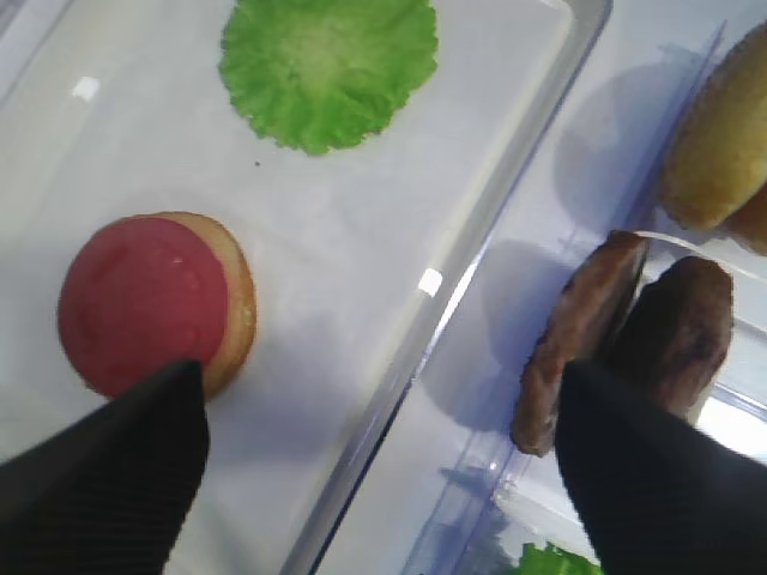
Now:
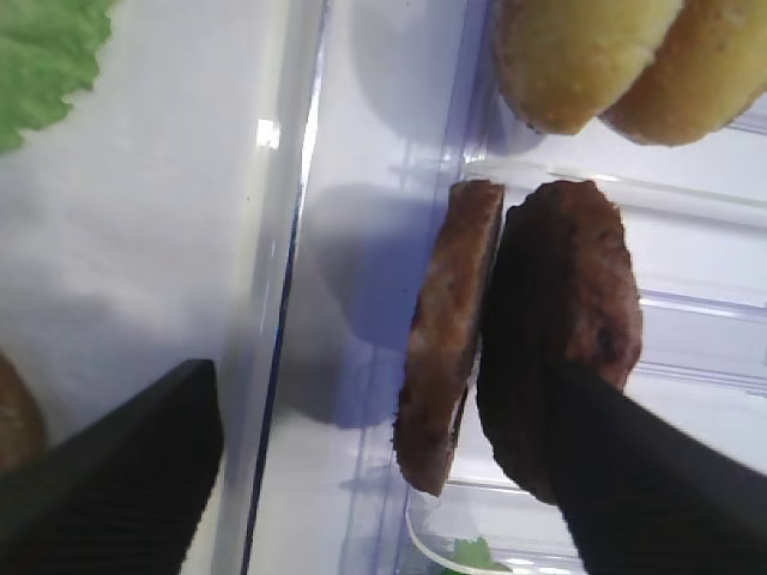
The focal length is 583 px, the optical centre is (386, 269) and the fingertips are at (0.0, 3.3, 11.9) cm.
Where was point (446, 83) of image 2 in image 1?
[617, 194]
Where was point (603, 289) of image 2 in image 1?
[706, 309]
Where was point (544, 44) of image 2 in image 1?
[701, 153]
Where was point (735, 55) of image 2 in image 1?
out of view
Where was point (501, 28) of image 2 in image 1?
[672, 147]
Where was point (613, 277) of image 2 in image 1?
[715, 305]
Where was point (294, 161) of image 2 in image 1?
[494, 206]
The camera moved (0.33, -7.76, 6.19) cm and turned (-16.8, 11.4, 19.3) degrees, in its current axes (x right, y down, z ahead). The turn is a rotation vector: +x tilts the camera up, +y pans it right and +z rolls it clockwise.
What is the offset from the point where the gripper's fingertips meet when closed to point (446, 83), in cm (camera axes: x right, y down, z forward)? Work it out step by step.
Same point in image 1: (617, 194)
Lens distortion: small
With the camera's turn undone = (617, 194) rotated by (16.8, -11.4, -19.3) degrees = (440, -39)
Disparity in y = -39 - 83 = -122 px
Pixels from centre = -39 - 269 = -308 px
Depth = (focal length * move down - pixels from centre * move ahead) / disparity = (583 * (-7.76) - (-308) * 6.19) / (-122) = (-4524.08 - (-1906.52)) / (-122) = -2617.56 / (-122) = 21.5 cm
Right of the camera = (x - centre x) * depth / focal length = (446 - 386) * 21.5 / 583 = 2.2 cm
Down from the camera = (y - centre y) * depth / focal length = (83 - 269) * 21.5 / 583 = -6.9 cm
Offset = (right, down, depth) - fingertips = (2.2, -6.9, 21.5) - (0.0, 3.3, 11.9) = (2.2, -10.2, 9.6) cm
Is that point where the fingertips would close? no
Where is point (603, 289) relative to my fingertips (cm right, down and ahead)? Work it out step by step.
Same point in image 1: (706, 309)
Lens distortion: small
With the camera's turn undone = (706, 309) rotated by (16.8, -11.4, -19.3) degrees = (548, 56)
Disparity in y = 56 - 289 = -233 px
Pixels from centre = 56 - 269 = -213 px
Depth = (focal length * move down - pixels from centre * move ahead) / disparity = (583 * (-7.76) - (-213) * 6.19) / (-233) = (-4524.08 - (-1318.47)) / (-233) = -3205.61 / (-233) = 13.8 cm
Right of the camera = (x - centre x) * depth / focal length = (603 - 386) * 13.8 / 583 = 5.1 cm
Down from the camera = (y - centre y) * depth / focal length = (289 - 269) * 13.8 / 583 = 0.5 cm
Offset = (right, down, depth) - fingertips = (5.1, 0.5, 13.8) - (0.0, 3.3, 11.9) = (5.1, -2.8, 1.9) cm
Is that point where the fingertips would close? no
